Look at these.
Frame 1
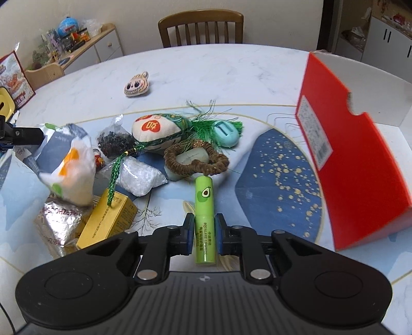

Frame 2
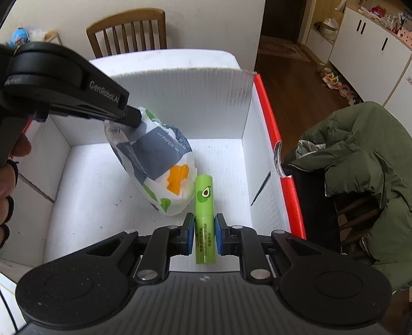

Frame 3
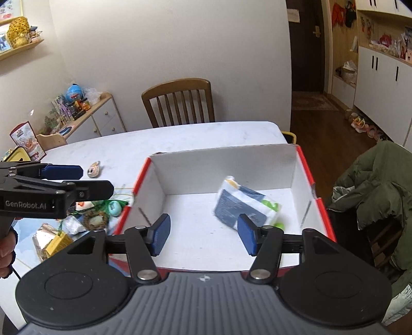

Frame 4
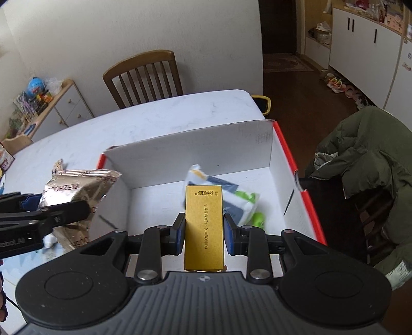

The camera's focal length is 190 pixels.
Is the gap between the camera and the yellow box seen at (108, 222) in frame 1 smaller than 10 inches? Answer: yep
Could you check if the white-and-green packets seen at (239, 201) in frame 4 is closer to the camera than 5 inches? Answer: nope
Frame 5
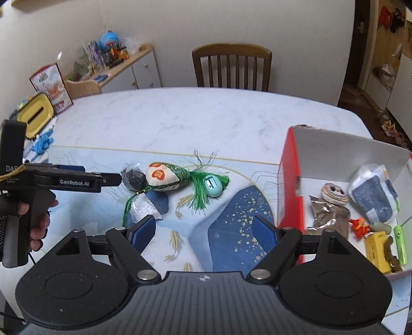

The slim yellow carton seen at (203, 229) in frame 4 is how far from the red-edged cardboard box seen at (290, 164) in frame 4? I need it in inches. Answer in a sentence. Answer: Measured point to point, the red-edged cardboard box seen at (290, 164) in frame 4 and the slim yellow carton seen at (203, 229) in frame 4 are 5.7 inches apart.
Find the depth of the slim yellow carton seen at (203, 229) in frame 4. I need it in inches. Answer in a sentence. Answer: The camera is separated from the slim yellow carton seen at (203, 229) in frame 4 by 5.2 inches.
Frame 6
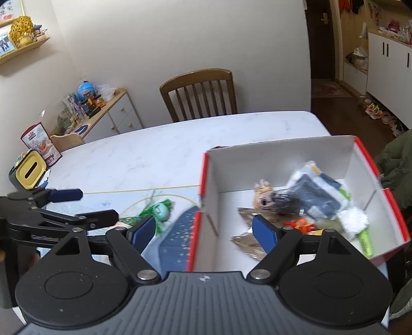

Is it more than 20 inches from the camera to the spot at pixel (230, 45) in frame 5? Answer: yep
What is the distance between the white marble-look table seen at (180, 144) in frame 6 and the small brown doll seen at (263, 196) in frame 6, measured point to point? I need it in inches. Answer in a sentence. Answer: Going straight from the white marble-look table seen at (180, 144) in frame 6 to the small brown doll seen at (263, 196) in frame 6 covers 12.6 inches.
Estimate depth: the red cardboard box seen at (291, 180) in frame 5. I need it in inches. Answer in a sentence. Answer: The depth of the red cardboard box seen at (291, 180) in frame 5 is 8.9 inches.
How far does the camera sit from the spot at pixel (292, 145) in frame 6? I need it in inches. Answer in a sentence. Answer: The distance from the camera to the spot at pixel (292, 145) in frame 6 is 11.8 inches.
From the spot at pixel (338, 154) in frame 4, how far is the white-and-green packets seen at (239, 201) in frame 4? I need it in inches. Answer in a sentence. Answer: Taking depth into account, the spot at pixel (338, 154) in frame 4 and the white-and-green packets seen at (239, 201) in frame 4 are 21.2 inches apart.
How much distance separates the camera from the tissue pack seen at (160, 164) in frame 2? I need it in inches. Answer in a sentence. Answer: The distance from the camera to the tissue pack seen at (160, 164) in frame 2 is 5.9 inches.
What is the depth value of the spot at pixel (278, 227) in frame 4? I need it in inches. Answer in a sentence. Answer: The picture puts the spot at pixel (278, 227) in frame 4 at a depth of 10.8 inches.
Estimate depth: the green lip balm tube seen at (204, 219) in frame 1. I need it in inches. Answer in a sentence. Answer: The green lip balm tube seen at (204, 219) in frame 1 appears at a camera distance of 5.3 inches.
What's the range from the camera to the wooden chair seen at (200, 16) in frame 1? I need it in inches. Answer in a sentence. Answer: The wooden chair seen at (200, 16) in frame 1 appears at a camera distance of 30.5 inches.
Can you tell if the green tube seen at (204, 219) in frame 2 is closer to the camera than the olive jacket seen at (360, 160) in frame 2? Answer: yep
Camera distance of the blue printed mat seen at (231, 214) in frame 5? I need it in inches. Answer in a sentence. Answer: The blue printed mat seen at (231, 214) in frame 5 is at a depth of 11.8 inches.
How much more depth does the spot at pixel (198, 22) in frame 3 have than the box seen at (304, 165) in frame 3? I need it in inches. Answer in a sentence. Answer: With the box seen at (304, 165) in frame 3 set to zero depth, the spot at pixel (198, 22) in frame 3 sits at 25.3 inches.
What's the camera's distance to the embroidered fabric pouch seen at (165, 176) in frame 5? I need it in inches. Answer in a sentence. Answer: The embroidered fabric pouch seen at (165, 176) in frame 5 sits 12.2 inches from the camera.
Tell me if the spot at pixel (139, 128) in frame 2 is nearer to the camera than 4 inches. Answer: nope
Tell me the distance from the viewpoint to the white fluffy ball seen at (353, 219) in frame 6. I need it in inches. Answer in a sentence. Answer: The z-distance from the camera to the white fluffy ball seen at (353, 219) in frame 6 is 9.3 inches.
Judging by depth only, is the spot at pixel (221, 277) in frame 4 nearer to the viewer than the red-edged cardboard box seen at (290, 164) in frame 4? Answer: yep
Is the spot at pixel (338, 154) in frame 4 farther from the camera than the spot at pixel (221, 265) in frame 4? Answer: yep
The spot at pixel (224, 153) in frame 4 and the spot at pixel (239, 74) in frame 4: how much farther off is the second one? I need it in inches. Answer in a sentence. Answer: The range offset of the spot at pixel (239, 74) in frame 4 beyond the spot at pixel (224, 153) in frame 4 is 33.8 inches.
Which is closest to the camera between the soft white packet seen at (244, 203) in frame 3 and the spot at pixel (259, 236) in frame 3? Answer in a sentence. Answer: Between the soft white packet seen at (244, 203) in frame 3 and the spot at pixel (259, 236) in frame 3, the lens is nearest to the spot at pixel (259, 236) in frame 3.
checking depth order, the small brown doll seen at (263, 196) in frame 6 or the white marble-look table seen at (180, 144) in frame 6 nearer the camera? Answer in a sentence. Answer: The nearer to the camera, of the small brown doll seen at (263, 196) in frame 6 and the white marble-look table seen at (180, 144) in frame 6, is the small brown doll.
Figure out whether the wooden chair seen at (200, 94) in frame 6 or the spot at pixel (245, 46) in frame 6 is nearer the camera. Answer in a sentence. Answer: Between the spot at pixel (245, 46) in frame 6 and the wooden chair seen at (200, 94) in frame 6, the lens is nearest to the spot at pixel (245, 46) in frame 6.
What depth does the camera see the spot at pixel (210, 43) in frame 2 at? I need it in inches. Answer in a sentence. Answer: The range from the camera to the spot at pixel (210, 43) in frame 2 is 39.3 inches.
